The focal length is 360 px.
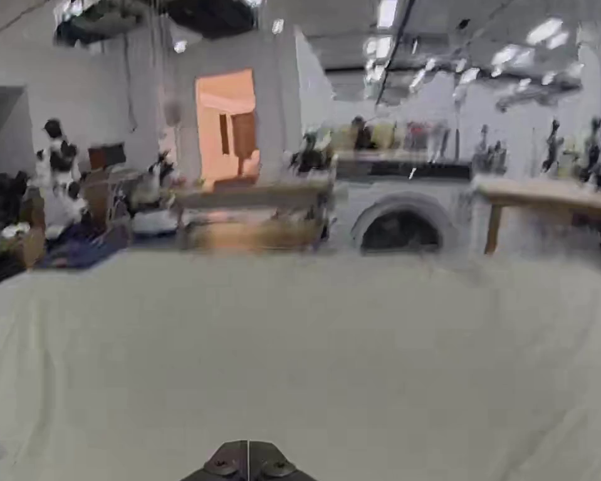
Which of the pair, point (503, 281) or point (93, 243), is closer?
point (503, 281)

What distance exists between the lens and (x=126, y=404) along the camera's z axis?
1.357 feet

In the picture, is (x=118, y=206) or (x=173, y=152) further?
(x=173, y=152)

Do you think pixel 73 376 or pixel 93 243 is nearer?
pixel 73 376

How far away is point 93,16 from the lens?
415.6cm

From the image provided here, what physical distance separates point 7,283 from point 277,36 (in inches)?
242.96

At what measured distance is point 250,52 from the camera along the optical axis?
5855mm

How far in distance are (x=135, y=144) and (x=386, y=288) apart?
611.1 centimetres

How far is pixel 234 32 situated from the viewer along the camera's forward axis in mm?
5726

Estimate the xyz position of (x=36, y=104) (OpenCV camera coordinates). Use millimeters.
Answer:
(-3585, -2081, 3887)

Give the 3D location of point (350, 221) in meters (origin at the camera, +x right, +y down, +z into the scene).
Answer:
(0.208, -0.082, 1.475)

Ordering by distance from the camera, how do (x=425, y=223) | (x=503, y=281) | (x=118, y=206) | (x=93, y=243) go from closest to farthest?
(x=503, y=281) → (x=93, y=243) → (x=425, y=223) → (x=118, y=206)

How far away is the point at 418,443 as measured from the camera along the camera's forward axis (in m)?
0.360

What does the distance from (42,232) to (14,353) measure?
3.004 m

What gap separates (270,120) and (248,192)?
498.7 cm

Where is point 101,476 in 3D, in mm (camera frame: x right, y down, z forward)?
(-213, 256, 288)

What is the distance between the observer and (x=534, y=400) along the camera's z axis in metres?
0.407

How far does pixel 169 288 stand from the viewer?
84.4 cm

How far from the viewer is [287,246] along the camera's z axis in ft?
5.722

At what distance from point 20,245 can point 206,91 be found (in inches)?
186.29

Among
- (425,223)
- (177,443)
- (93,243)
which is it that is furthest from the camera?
(425,223)

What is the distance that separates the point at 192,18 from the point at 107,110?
6.846 ft

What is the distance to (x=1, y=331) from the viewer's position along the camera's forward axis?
0.584m
